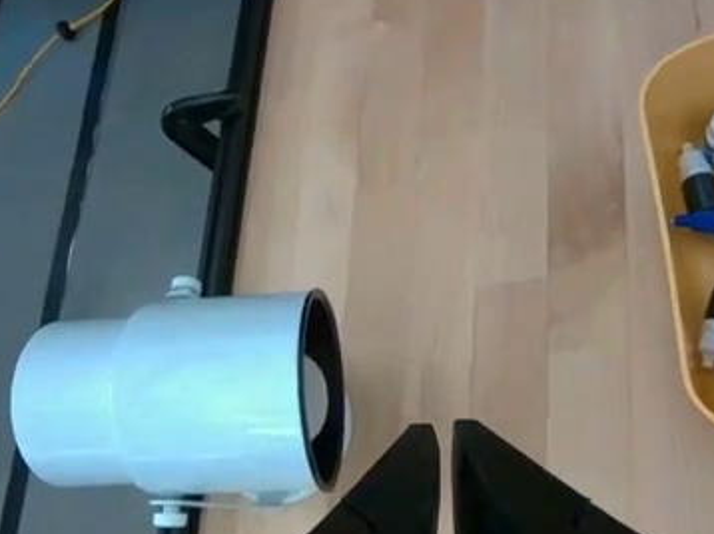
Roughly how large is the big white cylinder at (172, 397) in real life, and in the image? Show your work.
Real size ~ 17.0 cm
Endpoints: (11, 404), (342, 390)
Apparent size = sqrt((342 - 11)**2 + (404 - 390)**2) = 331 px
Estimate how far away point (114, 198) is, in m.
1.80
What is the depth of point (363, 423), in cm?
42.5
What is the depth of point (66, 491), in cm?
157.0
